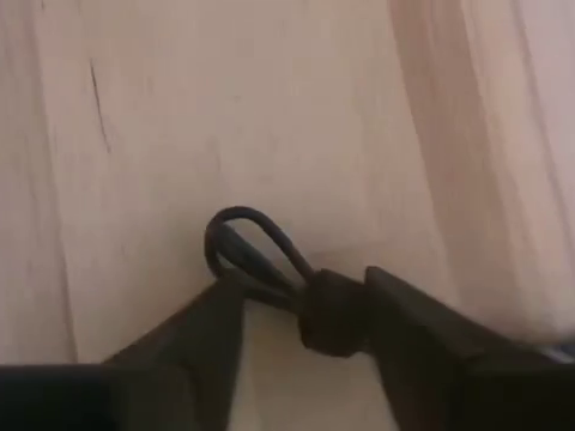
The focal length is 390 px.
Give me the range from the camera to the spot at 473,331. -> Close to 71 mm.
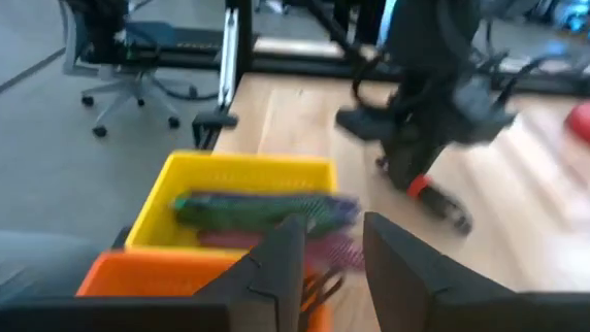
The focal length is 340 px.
Give me the range from the camera to the spot at 473,127. -> Close to 283 mm.
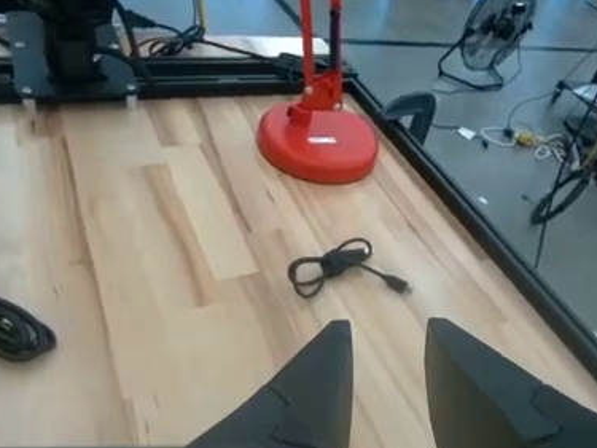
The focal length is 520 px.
Give me the range from the camera to the spot at 204,161. -> Close to 590 mm.
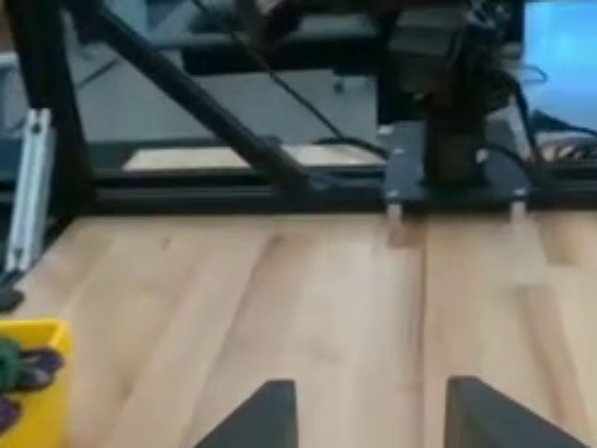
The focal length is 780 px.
Give me the range from the camera to the spot at 87,208. -> Close to 760 mm.
